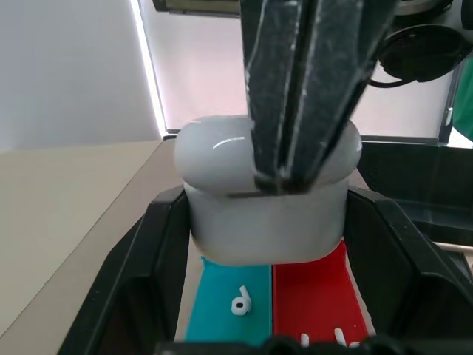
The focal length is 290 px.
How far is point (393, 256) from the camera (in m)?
0.066
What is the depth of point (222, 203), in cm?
8.5
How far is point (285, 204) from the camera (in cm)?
8.3
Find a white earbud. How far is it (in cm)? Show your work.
Pixel: (240, 303)
Endpoints: (241, 286), (241, 315)
Apparent size = 315 - 286 = 29 px
Real size ≈ 2.5 cm
Depth = focal length * real size / apparent size = 290 * 2.5 / 29 = 25.0 cm
